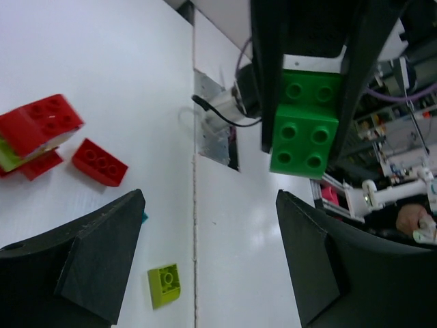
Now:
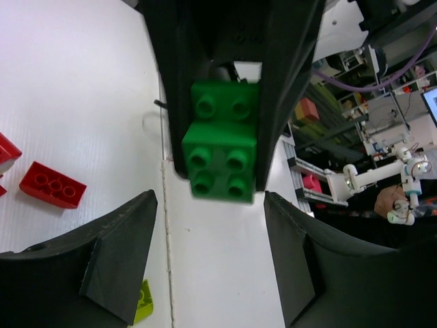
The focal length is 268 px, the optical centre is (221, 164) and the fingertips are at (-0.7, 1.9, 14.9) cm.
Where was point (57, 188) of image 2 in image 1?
[103, 165]
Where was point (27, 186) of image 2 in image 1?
[78, 159]
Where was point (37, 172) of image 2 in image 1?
[88, 148]
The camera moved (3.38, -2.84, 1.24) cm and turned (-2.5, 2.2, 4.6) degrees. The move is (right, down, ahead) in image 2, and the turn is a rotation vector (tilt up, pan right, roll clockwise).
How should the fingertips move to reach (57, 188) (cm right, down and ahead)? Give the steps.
Same point in image 1: (103, 165)
Lens distortion: small
Corrected for the turn = (103, 165) rotated by (2.5, -2.2, -4.6) degrees = (91, 163)
Parallax in x = 91 − 57 = 34 px
Pixels from centre = 91 − 221 = -130 px
Depth = (focal length × move right − pixels from centre × move ahead) / parallax = (268 × 3.38 − (-130) × 1.24) / 34 = (905.84 − (-161.2)) / 34 = 1067.04 / 34 = 31.4 cm
Right of the camera = (x − centre x) × depth / focal length = (57 − 221) × 31.4 / 268 = -19.2 cm
Down from the camera = (y − centre y) × depth / focal length = (188 − 164) × 31.4 / 268 = 2.8 cm
Offset = (right, down, depth) − fingertips = (-19.2, 2.8, 31.4) − (-0.7, 1.9, 14.9) = (-18.5, 0.9, 16.5) cm
Would the fingertips close on that exact spot? no
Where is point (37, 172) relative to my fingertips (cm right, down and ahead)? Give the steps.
Same point in image 1: (88, 148)
Lens distortion: small
Corrected for the turn = (88, 148) rotated by (2.5, -2.2, -4.6) degrees = (73, 147)
Parallax in x = 73 − 37 = 36 px
Pixels from centre = 73 − 221 = -148 px
Depth = (focal length × move right − pixels from centre × move ahead) / parallax = (268 × 3.38 − (-148) × 1.24) / 36 = (905.84 − (-183.52)) / 36 = 1089.36 / 36 = 30.3 cm
Right of the camera = (x − centre x) × depth / focal length = (37 − 221) × 30.3 / 268 = -20.8 cm
Down from the camera = (y − centre y) × depth / focal length = (172 − 164) × 30.3 / 268 = 0.9 cm
Offset = (right, down, depth) − fingertips = (-20.8, 0.9, 30.3) − (-0.7, 1.9, 14.9) = (-20.1, -1.0, 15.4) cm
Would the fingertips close on that exact spot? no
